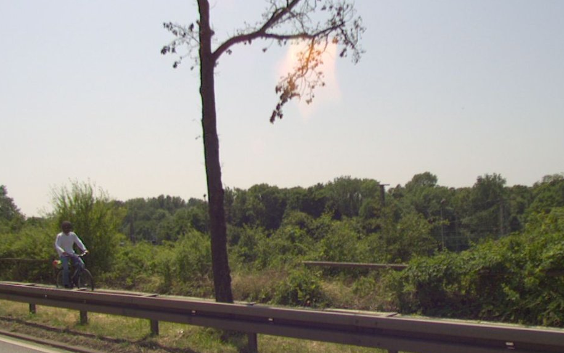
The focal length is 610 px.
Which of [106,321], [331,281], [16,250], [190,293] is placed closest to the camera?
[106,321]

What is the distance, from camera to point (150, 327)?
9.78 m

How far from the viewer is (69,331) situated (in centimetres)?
944

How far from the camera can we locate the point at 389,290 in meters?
10.2

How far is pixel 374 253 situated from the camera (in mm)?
12870

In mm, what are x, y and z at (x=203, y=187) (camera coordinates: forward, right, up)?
(8348, -1062, -145)

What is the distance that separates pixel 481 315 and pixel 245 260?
6983 mm

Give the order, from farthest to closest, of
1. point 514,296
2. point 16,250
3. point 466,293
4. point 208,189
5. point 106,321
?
point 16,250 > point 106,321 > point 466,293 > point 514,296 > point 208,189

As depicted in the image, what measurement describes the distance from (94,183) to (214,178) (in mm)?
10507

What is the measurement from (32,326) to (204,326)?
175 inches

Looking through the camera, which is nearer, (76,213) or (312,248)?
(312,248)

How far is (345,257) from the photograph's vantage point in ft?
43.0

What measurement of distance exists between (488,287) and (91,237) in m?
12.2

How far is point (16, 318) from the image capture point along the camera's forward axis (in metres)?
11.4

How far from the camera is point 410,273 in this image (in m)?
11.3

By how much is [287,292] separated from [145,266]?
5.71 m

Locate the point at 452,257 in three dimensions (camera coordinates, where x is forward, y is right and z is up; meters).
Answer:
(9.71, 2.69, -1.25)

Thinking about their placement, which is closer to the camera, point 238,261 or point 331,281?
point 331,281

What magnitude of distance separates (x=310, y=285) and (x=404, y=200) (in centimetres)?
294

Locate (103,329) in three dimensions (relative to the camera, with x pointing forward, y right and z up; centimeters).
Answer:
(929, -276, -229)

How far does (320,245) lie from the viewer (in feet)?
46.4

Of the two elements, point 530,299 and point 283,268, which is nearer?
point 530,299

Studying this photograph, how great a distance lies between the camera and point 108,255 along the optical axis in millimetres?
17506
